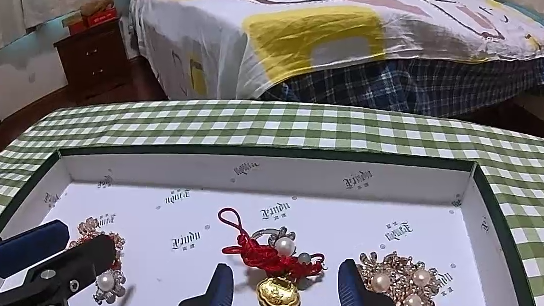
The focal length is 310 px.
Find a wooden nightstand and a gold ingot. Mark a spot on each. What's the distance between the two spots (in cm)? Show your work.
Wooden nightstand: pixel (95, 62), depth ≈ 157.9 cm
Gold ingot: pixel (277, 294), depth ≈ 14.7 cm
Offset across the image ≈ 154.3 cm
Depth offset = 157.9 − 14.7 = 143.2 cm
Total distance = √(offset across the image² + depth offset²) = √(154.3² + 143.2²) = 210.5 cm
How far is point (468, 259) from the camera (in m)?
0.156
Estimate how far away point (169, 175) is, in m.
0.211
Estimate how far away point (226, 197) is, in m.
0.205
